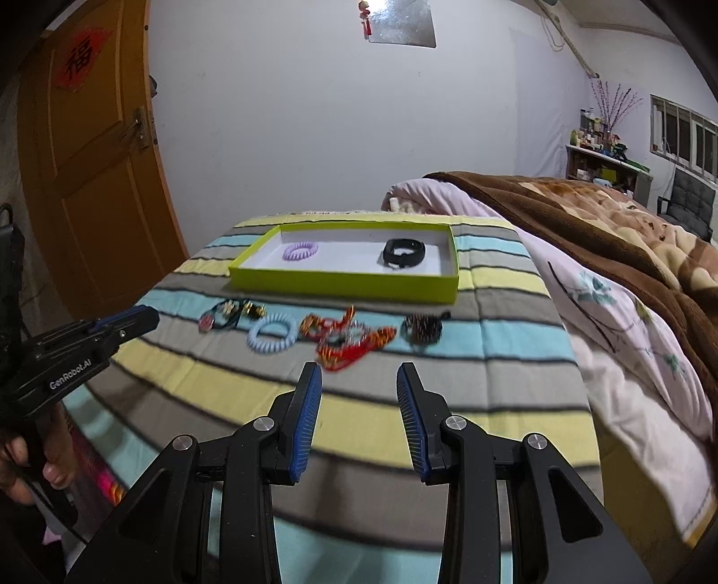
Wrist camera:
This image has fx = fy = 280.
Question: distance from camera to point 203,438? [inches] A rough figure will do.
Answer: 7 inches

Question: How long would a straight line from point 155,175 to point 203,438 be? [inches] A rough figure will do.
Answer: 43 inches

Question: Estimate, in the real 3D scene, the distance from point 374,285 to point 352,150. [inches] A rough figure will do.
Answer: 49 inches

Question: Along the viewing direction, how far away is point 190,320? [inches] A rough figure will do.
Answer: 12 inches

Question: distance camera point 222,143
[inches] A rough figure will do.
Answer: 43 inches

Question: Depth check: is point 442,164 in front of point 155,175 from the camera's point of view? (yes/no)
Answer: No

